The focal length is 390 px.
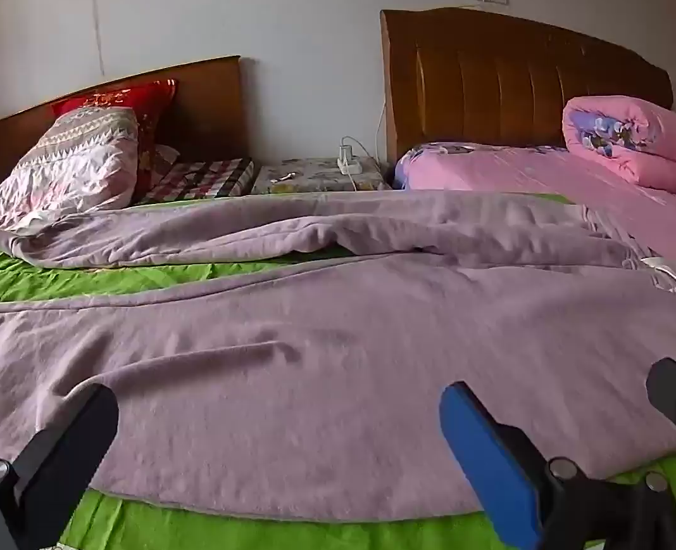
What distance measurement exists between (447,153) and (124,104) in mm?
1232

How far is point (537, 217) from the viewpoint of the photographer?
1.668 ft

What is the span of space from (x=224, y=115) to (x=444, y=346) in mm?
1553

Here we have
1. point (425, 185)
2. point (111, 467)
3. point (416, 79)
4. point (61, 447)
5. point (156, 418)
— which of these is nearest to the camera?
point (61, 447)

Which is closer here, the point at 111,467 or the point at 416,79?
the point at 111,467

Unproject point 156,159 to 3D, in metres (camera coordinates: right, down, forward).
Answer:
(-0.701, -0.460, 1.377)

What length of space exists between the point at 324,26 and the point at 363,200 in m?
1.293

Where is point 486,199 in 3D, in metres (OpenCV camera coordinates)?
(0.220, -0.109, 0.540)

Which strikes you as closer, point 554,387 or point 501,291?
point 554,387

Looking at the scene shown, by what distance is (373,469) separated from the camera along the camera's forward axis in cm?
19.2

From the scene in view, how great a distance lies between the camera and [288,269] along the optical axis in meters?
0.369

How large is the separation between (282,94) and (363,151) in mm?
435

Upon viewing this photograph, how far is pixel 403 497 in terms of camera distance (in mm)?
176

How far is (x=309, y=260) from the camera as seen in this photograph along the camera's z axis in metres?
0.397

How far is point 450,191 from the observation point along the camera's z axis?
56.1 cm

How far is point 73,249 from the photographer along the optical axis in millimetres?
441

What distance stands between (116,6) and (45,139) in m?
0.705

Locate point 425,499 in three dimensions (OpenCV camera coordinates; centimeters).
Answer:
(4.9, 11.3, 17.4)

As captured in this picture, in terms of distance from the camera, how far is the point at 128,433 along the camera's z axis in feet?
0.666

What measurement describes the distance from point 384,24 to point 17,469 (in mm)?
1715

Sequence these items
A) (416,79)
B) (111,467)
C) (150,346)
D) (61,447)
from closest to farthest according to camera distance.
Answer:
1. (61,447)
2. (111,467)
3. (150,346)
4. (416,79)

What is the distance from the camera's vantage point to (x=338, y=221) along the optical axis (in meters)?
0.379

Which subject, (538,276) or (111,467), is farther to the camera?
(538,276)
